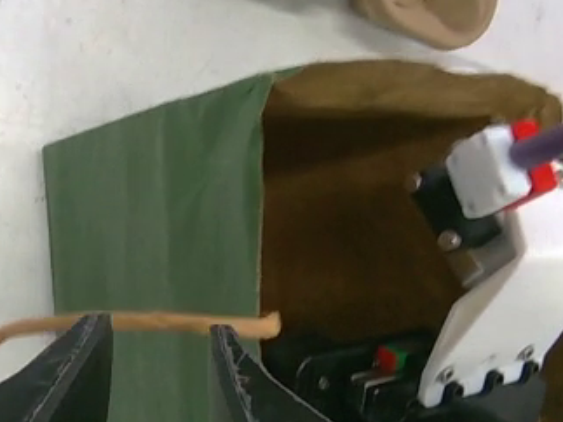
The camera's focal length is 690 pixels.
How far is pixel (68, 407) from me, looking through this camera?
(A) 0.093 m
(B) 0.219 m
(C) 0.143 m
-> (A)
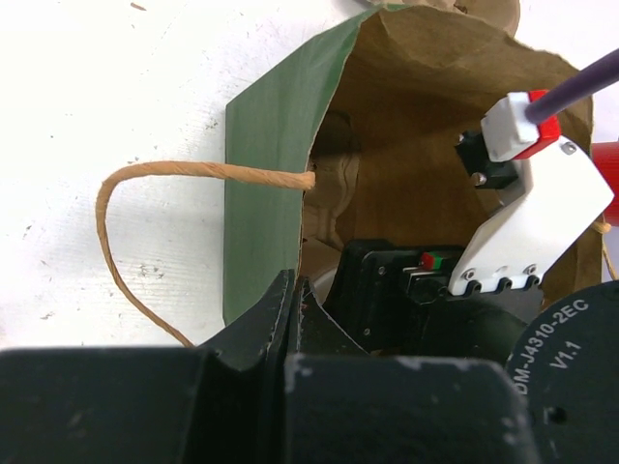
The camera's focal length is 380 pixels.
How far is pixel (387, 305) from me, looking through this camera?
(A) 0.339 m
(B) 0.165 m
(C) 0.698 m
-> (B)
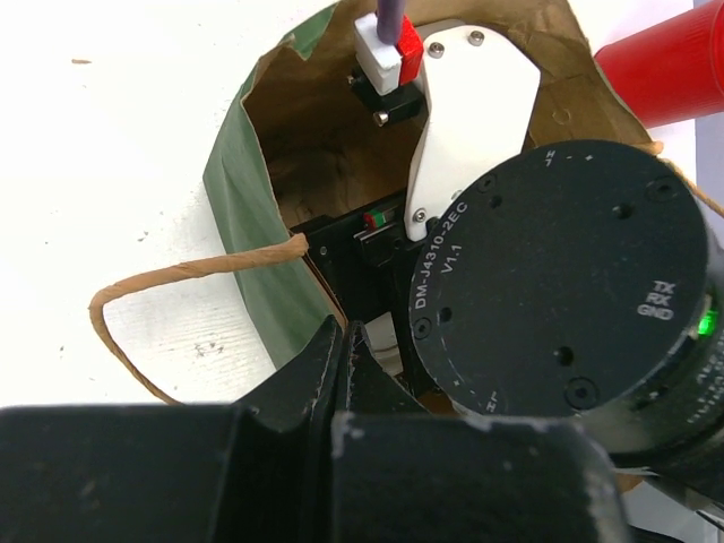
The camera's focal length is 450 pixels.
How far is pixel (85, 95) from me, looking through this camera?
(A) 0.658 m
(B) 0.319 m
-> (B)
